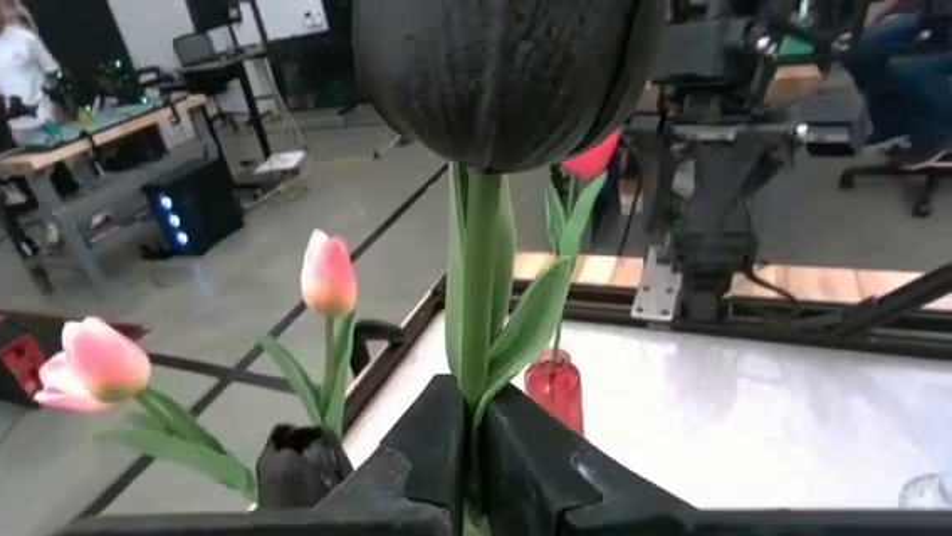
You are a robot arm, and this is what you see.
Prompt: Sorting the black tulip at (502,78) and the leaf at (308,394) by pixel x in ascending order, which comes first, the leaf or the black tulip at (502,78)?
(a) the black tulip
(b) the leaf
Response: b

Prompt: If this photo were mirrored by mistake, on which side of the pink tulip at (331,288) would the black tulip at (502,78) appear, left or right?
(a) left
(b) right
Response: a

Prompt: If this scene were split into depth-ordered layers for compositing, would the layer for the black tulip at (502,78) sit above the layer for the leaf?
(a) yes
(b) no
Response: a

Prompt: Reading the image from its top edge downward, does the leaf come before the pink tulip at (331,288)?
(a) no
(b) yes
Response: a

